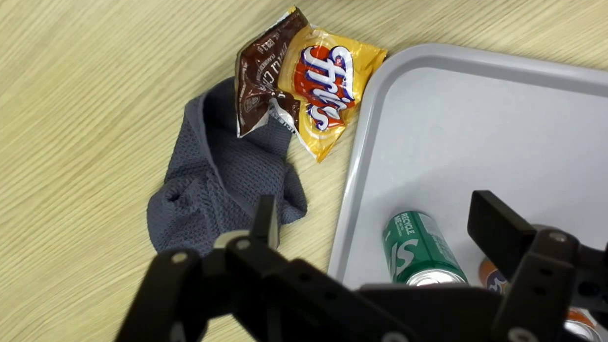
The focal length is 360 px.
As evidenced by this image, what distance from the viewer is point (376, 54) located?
0.32m

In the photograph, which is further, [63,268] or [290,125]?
[63,268]

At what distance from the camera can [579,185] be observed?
1.107 ft

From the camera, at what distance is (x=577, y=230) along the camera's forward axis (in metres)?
0.35

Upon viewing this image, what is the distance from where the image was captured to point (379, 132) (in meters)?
0.35

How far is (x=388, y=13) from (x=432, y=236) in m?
0.20

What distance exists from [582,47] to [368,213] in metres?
0.24

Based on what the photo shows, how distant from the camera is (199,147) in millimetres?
355

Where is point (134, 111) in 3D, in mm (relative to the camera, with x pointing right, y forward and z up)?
(-174, 372, 61)

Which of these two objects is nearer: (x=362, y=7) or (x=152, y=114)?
(x=362, y=7)

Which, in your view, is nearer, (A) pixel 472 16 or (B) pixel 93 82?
(A) pixel 472 16

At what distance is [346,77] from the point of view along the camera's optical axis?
321 mm

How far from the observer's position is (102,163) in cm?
39.4

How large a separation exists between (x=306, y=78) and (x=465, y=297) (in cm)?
25.3

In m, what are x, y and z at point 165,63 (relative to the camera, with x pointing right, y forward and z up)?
(-0.136, 0.354, 0.105)

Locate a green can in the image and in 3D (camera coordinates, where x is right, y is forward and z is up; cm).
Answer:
(420, 246), at (9.6, 29.6, -6.2)

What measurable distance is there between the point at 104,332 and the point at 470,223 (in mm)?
486

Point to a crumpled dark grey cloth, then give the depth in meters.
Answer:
(233, 166), 0.333 meters

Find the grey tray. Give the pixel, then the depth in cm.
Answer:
(430, 141), 34.4 cm

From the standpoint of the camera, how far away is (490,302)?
92mm
